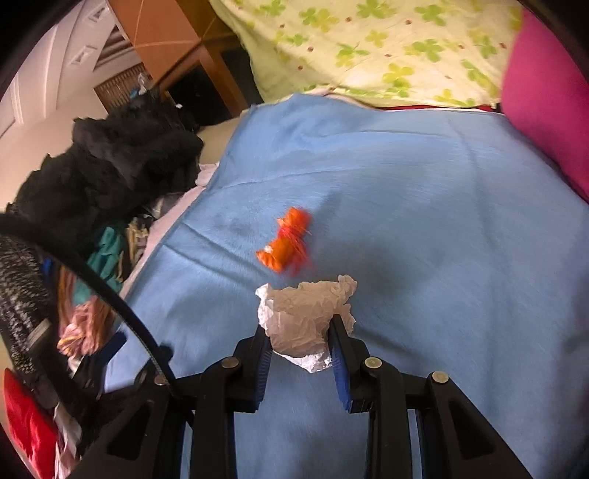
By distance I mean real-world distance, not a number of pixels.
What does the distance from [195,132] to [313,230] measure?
742 millimetres

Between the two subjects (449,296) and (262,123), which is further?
(262,123)

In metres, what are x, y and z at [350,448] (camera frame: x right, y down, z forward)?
(0.033, 0.119, 0.103)

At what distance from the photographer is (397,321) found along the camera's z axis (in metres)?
0.145

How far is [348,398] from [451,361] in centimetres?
9.5

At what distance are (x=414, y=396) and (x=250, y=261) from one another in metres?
0.220

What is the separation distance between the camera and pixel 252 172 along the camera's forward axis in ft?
1.354

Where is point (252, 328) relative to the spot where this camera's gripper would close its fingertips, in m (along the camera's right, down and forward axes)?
(-0.043, 0.026, 0.070)

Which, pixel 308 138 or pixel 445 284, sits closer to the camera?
pixel 445 284

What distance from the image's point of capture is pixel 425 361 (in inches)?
4.69

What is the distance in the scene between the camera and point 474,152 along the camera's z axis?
0.704 feet

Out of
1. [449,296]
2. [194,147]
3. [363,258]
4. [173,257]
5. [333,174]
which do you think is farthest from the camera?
[194,147]

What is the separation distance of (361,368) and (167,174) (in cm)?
61.9

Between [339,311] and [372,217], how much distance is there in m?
0.133

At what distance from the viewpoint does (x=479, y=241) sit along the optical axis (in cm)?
14.7

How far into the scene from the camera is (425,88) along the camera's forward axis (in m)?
0.403

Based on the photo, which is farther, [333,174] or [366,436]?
[333,174]

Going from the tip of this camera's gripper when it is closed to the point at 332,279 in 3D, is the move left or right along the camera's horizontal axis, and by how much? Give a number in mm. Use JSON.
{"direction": "right", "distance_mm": 29}

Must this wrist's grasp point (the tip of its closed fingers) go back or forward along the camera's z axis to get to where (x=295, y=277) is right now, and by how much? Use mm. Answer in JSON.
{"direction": "forward", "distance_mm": 85}

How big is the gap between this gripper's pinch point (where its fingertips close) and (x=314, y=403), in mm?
63

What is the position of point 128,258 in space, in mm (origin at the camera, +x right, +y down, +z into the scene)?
(-383, -4, 408)

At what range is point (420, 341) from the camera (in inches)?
5.08

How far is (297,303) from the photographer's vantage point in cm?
10.7

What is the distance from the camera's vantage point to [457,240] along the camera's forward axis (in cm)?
15.8

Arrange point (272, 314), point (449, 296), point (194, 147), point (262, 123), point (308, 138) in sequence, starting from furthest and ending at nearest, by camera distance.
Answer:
point (194, 147) → point (262, 123) → point (308, 138) → point (449, 296) → point (272, 314)

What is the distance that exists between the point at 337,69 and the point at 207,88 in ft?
1.698

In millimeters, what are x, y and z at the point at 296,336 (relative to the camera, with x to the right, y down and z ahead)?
(0, 36, 104)
